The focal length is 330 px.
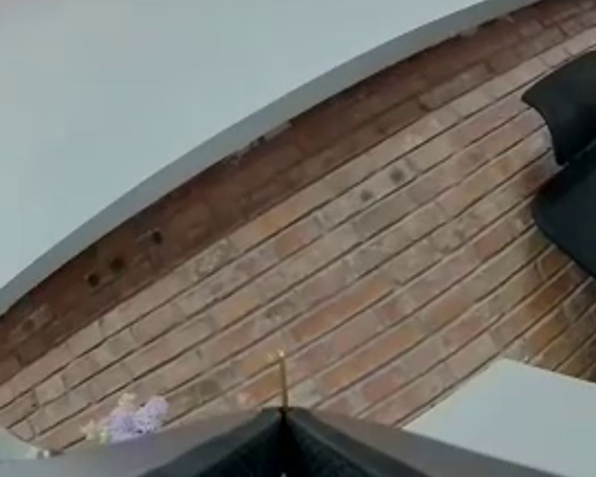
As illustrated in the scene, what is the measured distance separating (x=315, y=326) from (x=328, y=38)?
1.995 feet

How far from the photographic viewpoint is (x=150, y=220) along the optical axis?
0.744 meters

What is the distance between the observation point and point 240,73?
64.1cm

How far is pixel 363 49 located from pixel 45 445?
4.041 feet

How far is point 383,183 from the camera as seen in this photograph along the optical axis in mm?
725

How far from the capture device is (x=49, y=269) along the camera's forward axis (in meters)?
0.658

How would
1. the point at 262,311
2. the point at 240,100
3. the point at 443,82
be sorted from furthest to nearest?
the point at 443,82 → the point at 262,311 → the point at 240,100

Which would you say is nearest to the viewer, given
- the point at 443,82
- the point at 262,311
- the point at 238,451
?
the point at 238,451

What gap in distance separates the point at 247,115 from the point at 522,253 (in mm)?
663

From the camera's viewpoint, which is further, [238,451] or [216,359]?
[216,359]

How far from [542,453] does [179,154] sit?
0.756 m

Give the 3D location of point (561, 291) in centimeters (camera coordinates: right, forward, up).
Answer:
(60.6, 64.9, -11.7)

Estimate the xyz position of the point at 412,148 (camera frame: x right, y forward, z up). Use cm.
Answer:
(26.4, 73.7, 20.8)

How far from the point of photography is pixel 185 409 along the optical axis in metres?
0.655

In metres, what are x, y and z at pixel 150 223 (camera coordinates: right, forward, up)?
(-0.348, 0.743, 0.038)

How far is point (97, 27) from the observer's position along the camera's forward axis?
708 mm

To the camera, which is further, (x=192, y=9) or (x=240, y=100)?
(x=192, y=9)

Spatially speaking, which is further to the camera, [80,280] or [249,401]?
[80,280]

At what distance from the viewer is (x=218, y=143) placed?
25.72 inches

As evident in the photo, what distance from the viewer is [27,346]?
704 mm

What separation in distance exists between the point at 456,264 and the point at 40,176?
94.5 centimetres

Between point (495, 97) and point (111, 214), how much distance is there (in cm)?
95.8

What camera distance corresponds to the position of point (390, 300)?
2.215ft
